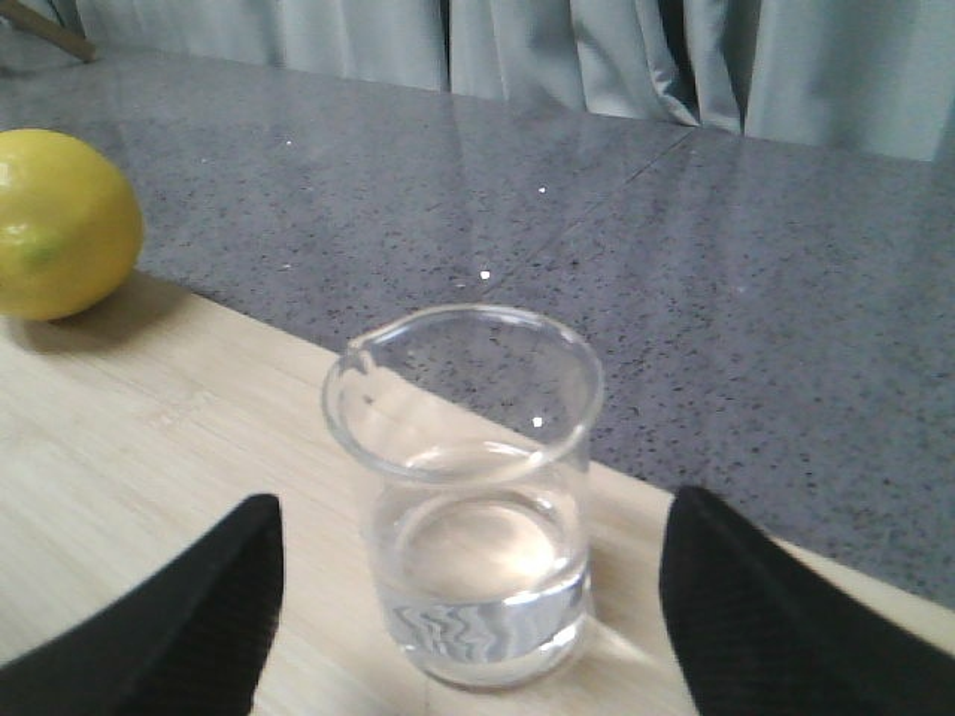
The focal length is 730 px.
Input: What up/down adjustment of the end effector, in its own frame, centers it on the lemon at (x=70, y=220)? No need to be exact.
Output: up by 3 centimeters
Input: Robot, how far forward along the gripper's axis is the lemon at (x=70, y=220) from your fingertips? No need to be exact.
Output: 13 centimeters
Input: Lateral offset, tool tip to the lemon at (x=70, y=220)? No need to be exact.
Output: left by 13 centimeters
